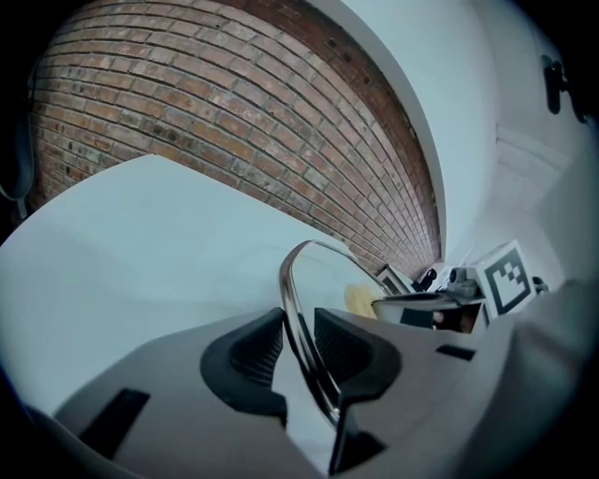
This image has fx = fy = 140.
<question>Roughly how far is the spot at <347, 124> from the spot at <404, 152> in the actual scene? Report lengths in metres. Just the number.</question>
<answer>0.408</answer>
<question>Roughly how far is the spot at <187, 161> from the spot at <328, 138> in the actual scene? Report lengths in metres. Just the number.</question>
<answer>0.530</answer>
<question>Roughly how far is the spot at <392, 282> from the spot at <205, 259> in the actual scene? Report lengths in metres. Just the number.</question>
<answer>1.617</answer>
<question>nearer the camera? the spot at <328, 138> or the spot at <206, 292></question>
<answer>spot at <206, 292></answer>
